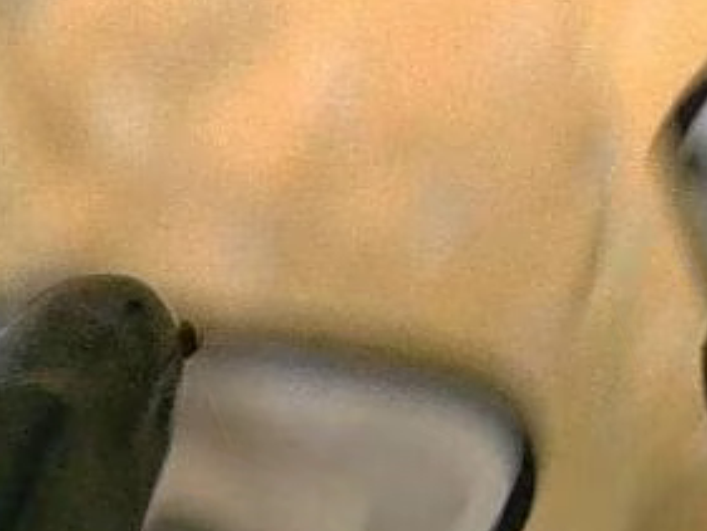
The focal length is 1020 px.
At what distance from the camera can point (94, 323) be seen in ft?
0.30

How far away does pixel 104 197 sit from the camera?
136 millimetres

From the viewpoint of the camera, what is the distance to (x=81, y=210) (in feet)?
0.45

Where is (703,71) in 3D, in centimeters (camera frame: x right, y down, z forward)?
(6.2, -3.4, 17.8)

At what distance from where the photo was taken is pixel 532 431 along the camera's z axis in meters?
0.15

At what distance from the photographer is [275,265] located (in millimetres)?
138

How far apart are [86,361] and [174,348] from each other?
0.02 m

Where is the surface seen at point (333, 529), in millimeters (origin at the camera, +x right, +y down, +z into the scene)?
(-3, 38, 149)

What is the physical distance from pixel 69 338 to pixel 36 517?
0.02 meters

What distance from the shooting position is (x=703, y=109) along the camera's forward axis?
17.7 centimetres

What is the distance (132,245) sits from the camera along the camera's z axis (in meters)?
0.14

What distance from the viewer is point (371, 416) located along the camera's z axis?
0.14 metres

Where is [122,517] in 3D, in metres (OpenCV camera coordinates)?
(-0.019, 0.021, 0.085)

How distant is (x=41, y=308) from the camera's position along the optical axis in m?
0.09
